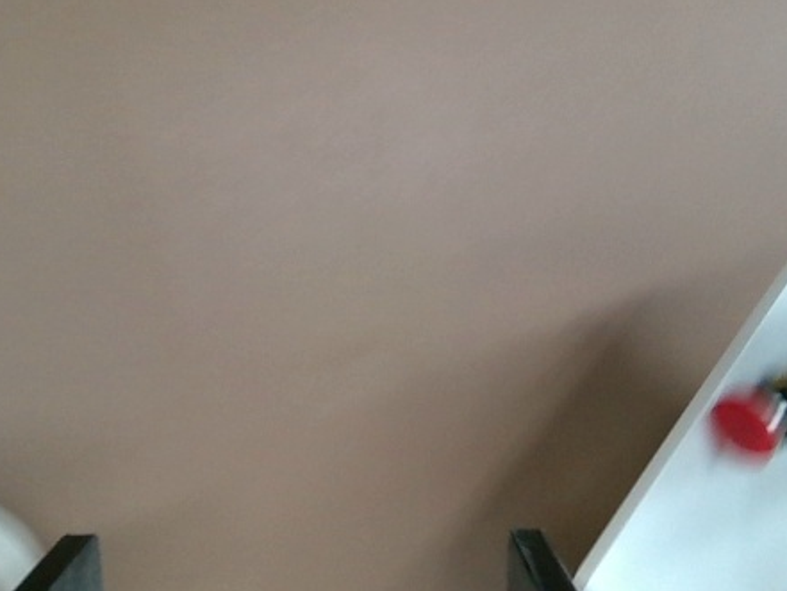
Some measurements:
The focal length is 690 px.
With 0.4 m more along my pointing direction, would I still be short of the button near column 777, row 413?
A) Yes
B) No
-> B)
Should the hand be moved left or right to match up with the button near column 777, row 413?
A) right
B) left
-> A)
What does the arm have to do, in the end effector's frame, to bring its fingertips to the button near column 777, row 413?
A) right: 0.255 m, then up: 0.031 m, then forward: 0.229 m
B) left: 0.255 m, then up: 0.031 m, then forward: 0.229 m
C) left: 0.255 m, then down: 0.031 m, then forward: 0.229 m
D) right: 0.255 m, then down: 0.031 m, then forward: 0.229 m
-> D)
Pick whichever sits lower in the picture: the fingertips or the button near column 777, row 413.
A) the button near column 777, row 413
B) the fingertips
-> B)
